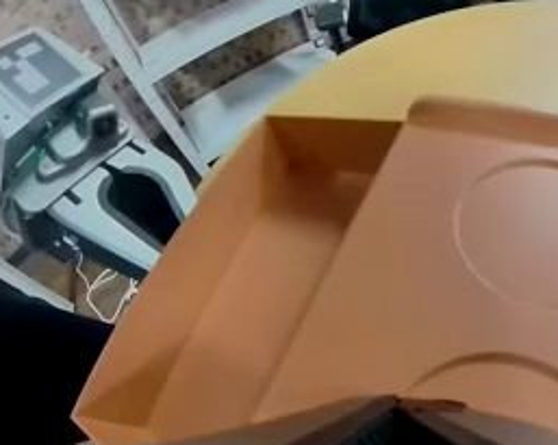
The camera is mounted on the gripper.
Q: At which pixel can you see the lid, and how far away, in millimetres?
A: (524, 233), 107 millimetres
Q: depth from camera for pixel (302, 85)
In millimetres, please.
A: 397 millimetres.
